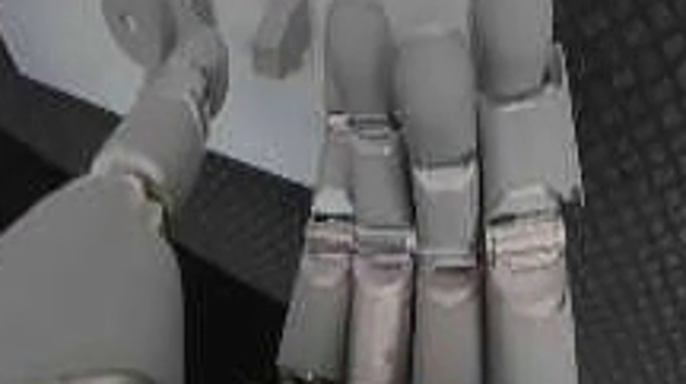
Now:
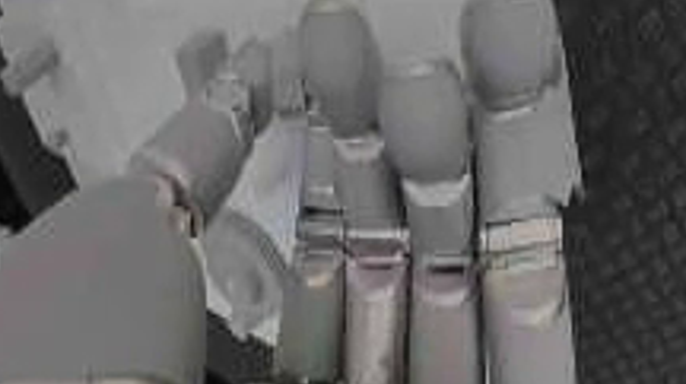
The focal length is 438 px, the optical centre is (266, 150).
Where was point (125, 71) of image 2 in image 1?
out of view
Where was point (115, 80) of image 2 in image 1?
out of view
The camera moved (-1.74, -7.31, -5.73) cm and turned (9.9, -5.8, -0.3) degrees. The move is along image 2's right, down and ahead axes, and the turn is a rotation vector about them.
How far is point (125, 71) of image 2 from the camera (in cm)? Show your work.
In image 1: out of view, so can't triangulate
Depth by eye ≈ 22.3 cm
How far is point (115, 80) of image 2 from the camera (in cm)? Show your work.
In image 1: out of view, so can't triangulate
Depth by eye ≈ 23.4 cm
